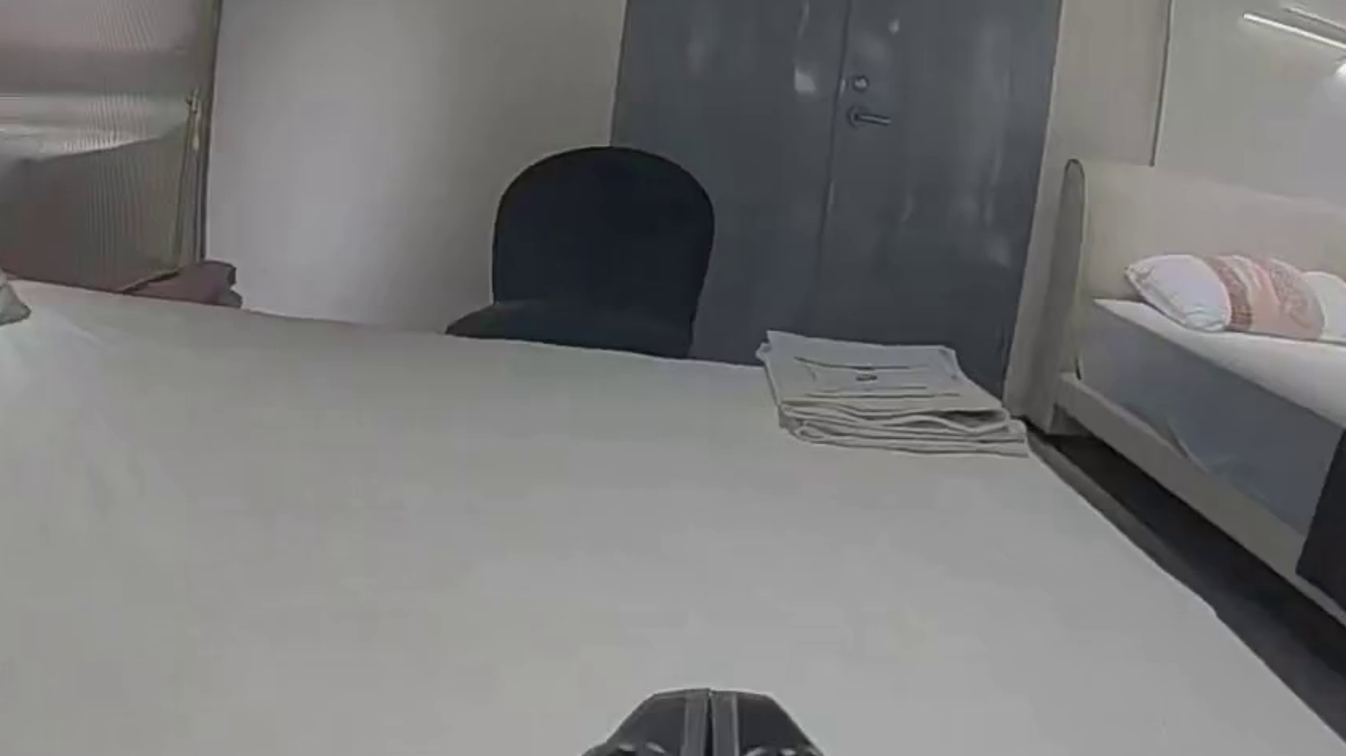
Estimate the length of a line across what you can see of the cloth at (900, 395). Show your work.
Actual size ~ 29.2 cm
Edge pixels: (771, 385), (998, 404)
Size in pixels = sqrt((998 - 771)**2 + (404 - 385)**2) = 228 px
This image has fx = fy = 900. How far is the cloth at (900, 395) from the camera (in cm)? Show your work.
Distance = focal length * actual size / size in pixels = 900 * 29.2 / 228 = 115.3 cm
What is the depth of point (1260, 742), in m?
0.505
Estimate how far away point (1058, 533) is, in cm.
84.4
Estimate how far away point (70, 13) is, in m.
1.788
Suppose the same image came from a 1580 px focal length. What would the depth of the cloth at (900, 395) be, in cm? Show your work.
Distance = focal length * actual size / size in pixels = 1580 * 29.2 / 228 = 202.4 cm
